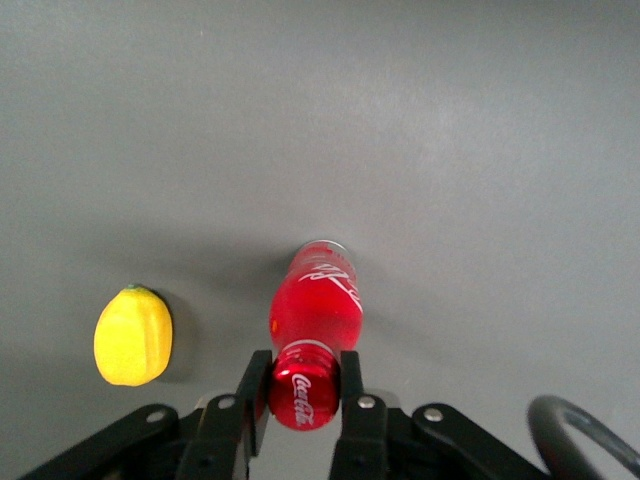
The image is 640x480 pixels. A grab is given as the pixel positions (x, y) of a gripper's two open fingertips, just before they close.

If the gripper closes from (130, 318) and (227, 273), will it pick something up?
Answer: No

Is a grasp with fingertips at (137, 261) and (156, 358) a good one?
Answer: No

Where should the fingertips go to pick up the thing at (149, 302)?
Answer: [[130, 277], [163, 378]]

